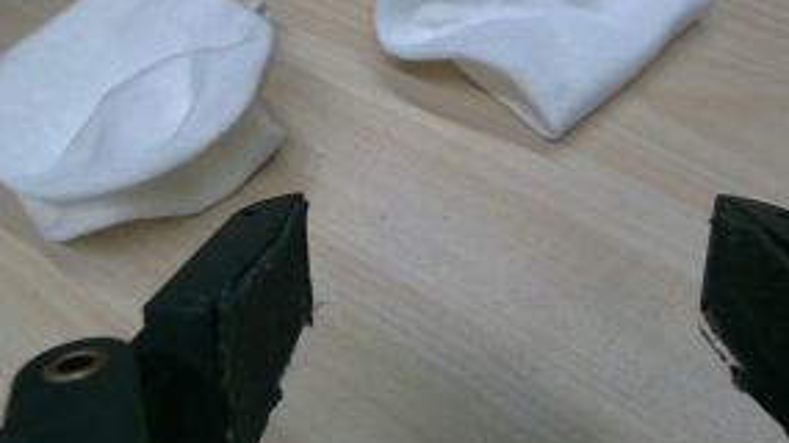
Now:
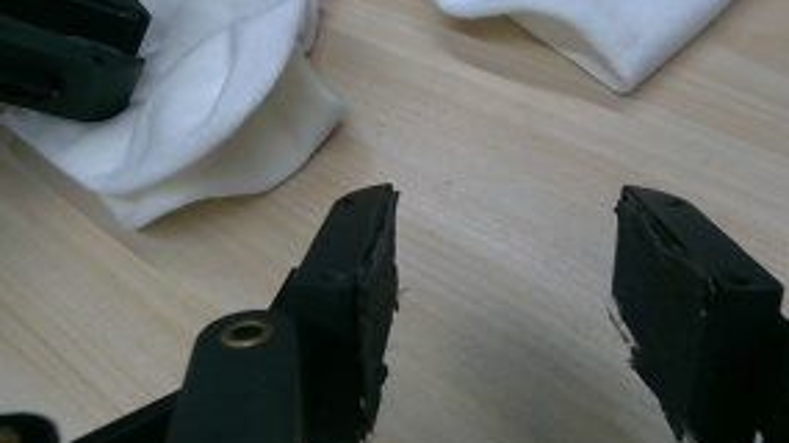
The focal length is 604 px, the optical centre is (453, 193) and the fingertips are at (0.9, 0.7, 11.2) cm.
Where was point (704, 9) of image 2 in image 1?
[626, 67]
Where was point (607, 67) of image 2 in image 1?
[538, 115]
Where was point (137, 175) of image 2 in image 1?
[80, 184]
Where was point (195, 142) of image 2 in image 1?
[155, 160]
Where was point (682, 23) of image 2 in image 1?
[606, 78]
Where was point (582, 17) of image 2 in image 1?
[517, 67]
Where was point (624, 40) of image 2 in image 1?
[554, 91]
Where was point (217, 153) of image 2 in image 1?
[173, 173]
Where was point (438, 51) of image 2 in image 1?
[380, 88]
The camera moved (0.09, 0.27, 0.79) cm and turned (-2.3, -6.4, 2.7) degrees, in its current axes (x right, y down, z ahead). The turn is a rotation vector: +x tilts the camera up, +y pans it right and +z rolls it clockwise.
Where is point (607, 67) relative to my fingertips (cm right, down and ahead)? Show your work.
Match in image 1: (538, 115)
Lens distortion: small
Without the rotation = (538, 115) rotated by (2.3, 6.4, -2.7) degrees = (604, 83)
Disparity in y = 83 - 67 = 16 px
Pixels from centre = 83 - 193 = -110 px
Depth = (focal length × move down - pixels from centre × move ahead) / disparity = (604 × 0.27 - (-110) × 0.79) / 16 = (163.08 - (-86.9)) / 16 = 249.98 / 16 = 15.6 cm
Right of the camera = (x - centre x) × depth / focal length = (607 - 453) × 15.6 / 604 = 4.0 cm
Down from the camera = (y - centre y) × depth / focal length = (67 - 193) × 15.6 / 604 = -3.3 cm
Offset = (right, down, depth) - fingertips = (4.0, -3.3, 15.6) - (0.9, 0.7, 11.2) = (3.1, -4.0, 4.4) cm
Between the fingers? no
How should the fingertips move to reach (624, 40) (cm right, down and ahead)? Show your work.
Match in image 1: (554, 91)
Lens distortion: small
Without the rotation = (554, 91) rotated by (2.3, 6.4, -2.7) degrees = (620, 57)
Disparity in y = 57 - 40 = 17 px
Pixels from centre = 57 - 193 = -136 px
Depth = (focal length × move down - pixels from centre × move ahead) / disparity = (604 × 0.27 - (-136) × 0.79) / 17 = (163.08 - (-107.44)) / 17 = 270.52 / 17 = 15.9 cm
Right of the camera = (x - centre x) × depth / focal length = (624 - 453) × 15.9 / 604 = 4.5 cm
Down from the camera = (y - centre y) × depth / focal length = (40 - 193) × 15.9 / 604 = -4.0 cm
Offset = (right, down, depth) - fingertips = (4.5, -4.0, 15.9) - (0.9, 0.7, 11.2) = (3.6, -4.7, 4.7) cm
Between the fingers? no
